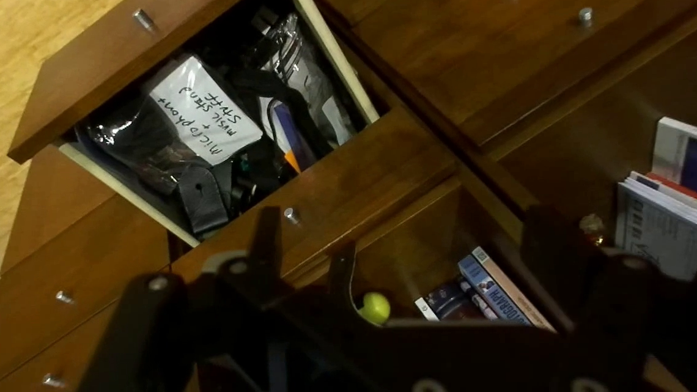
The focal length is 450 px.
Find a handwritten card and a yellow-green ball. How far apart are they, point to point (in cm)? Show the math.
Handwritten card: pixel (204, 111), depth ~ 49.6 cm
Yellow-green ball: pixel (375, 309), depth ~ 51.3 cm
Offset across the image ~ 29.4 cm
Depth offset = 51.3 - 49.6 = 1.7 cm
Total distance = sqrt(offset across the image**2 + depth offset**2) = sqrt(29.4**2 + 1.7**2) = 29.4 cm
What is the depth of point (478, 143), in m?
0.44
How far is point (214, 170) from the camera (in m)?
0.55
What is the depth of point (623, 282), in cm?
10.5
